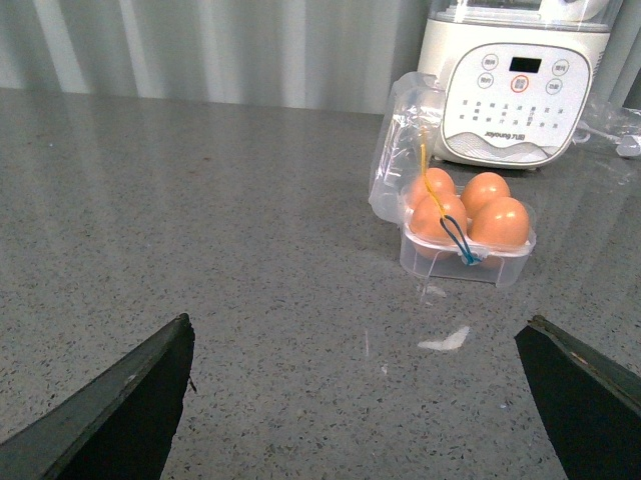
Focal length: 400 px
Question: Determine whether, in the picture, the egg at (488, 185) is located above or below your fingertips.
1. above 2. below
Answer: 1. above

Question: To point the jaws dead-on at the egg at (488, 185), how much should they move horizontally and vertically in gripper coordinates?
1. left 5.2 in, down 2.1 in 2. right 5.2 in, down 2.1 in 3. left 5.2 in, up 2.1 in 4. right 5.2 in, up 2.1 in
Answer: 2. right 5.2 in, down 2.1 in

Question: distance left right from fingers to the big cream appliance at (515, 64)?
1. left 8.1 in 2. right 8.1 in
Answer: 2. right 8.1 in

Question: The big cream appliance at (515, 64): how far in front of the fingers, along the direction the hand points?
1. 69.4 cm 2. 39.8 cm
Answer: 2. 39.8 cm

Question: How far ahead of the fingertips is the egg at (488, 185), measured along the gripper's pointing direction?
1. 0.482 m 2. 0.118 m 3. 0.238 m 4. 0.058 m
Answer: 3. 0.238 m

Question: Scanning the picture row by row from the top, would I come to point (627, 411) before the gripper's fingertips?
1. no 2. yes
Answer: 1. no

